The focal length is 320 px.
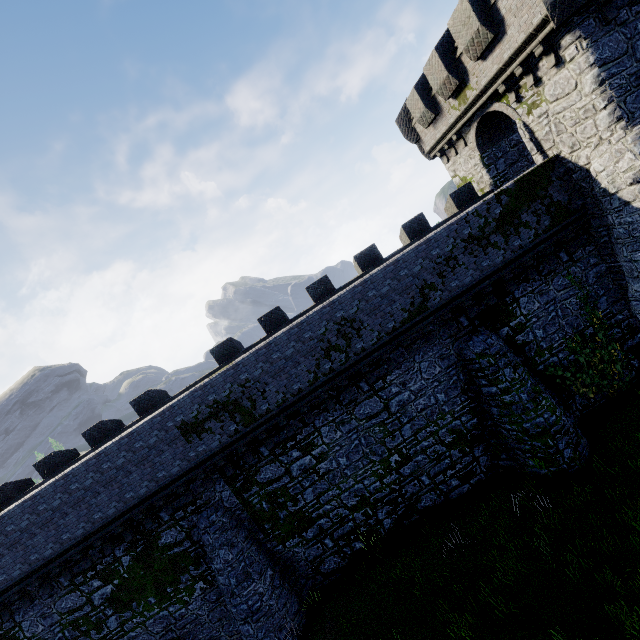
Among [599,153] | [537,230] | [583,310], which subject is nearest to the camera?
[599,153]

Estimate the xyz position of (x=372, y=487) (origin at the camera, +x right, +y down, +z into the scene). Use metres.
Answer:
(2.26, 7.23, 13.80)

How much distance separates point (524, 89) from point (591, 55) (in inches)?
99.5

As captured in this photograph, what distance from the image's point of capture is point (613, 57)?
388 inches

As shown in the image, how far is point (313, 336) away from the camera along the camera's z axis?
12.7 metres

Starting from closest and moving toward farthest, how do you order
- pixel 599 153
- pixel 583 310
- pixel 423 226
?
pixel 599 153
pixel 583 310
pixel 423 226

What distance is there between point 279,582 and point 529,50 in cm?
2189

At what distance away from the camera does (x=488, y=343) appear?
505 inches

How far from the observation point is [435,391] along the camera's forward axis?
13625 mm

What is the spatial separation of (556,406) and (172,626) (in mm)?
18479

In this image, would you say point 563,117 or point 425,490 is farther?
point 425,490

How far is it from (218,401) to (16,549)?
994cm

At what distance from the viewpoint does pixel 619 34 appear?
387 inches

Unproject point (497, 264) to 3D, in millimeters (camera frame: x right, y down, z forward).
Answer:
(7120, -2226, 12836)

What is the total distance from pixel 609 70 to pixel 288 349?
45.4 feet

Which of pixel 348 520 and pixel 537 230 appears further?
pixel 348 520

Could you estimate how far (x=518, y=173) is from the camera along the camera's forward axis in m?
16.4

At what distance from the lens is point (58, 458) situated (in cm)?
1675

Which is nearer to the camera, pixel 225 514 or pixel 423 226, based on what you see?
pixel 225 514

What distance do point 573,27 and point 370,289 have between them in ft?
33.4

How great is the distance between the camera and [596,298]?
13688mm

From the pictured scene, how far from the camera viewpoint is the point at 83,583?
44.1 ft

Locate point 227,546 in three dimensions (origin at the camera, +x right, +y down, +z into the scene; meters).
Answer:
(-3.71, 9.09, 12.84)
